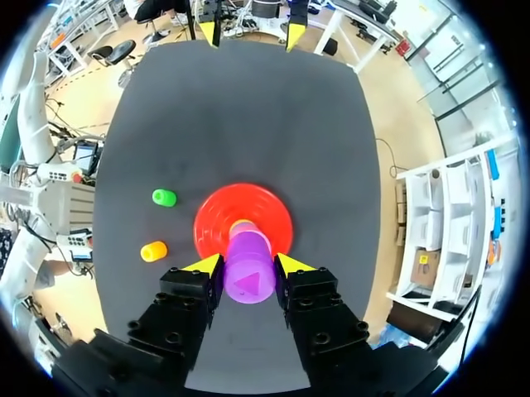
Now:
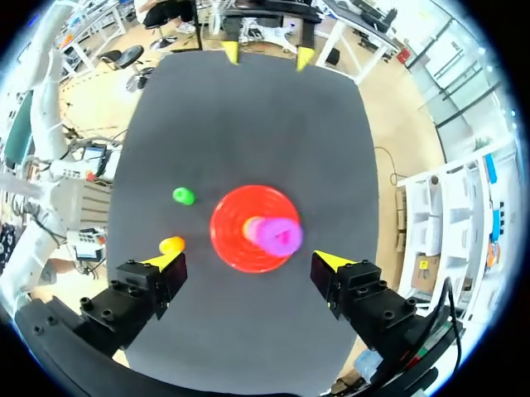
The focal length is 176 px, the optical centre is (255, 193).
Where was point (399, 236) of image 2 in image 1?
[399, 230]
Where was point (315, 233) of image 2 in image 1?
[308, 233]
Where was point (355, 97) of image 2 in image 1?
[354, 85]
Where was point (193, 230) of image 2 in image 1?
[175, 234]
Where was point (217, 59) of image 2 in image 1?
[203, 49]
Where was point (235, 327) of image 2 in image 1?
[225, 334]
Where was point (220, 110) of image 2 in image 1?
[204, 102]
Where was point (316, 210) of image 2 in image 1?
[311, 210]
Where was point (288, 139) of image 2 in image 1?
[279, 131]
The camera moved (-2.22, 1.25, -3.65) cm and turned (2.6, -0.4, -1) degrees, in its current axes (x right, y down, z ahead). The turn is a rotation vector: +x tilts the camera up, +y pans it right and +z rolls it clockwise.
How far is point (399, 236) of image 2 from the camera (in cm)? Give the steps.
Same point in image 1: (399, 230)
Lens distortion: too large to triangulate
Estimated depth ≈ 108.8 cm
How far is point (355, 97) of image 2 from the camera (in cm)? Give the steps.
Same point in image 1: (354, 85)
Lens distortion: too large to triangulate
Estimated depth ≈ 44.1 cm
